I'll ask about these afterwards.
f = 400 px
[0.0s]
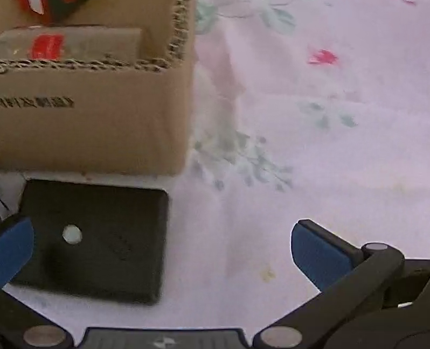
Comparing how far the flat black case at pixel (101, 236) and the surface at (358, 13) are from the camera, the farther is the surface at (358, 13).
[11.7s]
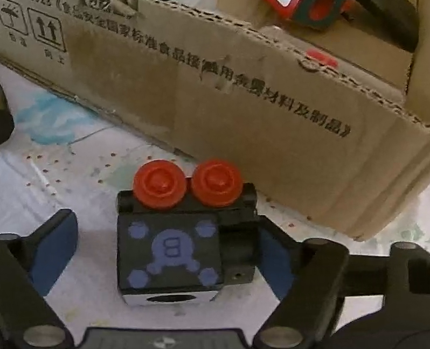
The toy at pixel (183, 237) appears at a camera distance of 12.5 centimeters.
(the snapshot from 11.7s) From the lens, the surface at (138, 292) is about 11.6 centimeters away.
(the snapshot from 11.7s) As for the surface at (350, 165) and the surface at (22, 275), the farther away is the surface at (350, 165).
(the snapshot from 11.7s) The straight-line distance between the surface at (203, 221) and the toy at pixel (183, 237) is 0.8 centimeters.
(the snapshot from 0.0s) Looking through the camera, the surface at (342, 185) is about 18.6 centimeters away.
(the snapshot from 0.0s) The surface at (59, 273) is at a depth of 15.4 centimeters.
